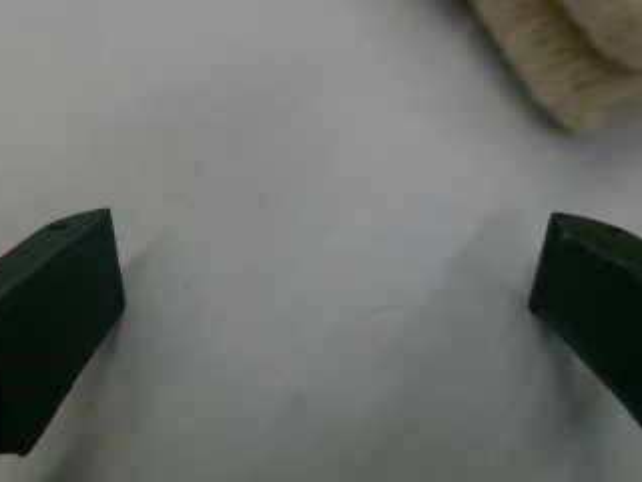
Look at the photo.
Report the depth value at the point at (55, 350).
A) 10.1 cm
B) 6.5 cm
B
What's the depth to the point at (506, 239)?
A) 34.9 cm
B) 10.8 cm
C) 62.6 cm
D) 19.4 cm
B
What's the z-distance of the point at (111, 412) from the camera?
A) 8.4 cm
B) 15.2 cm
A
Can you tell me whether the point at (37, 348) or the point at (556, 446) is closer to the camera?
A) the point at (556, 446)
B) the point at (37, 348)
B
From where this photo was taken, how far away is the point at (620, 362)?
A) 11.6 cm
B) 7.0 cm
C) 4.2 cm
B
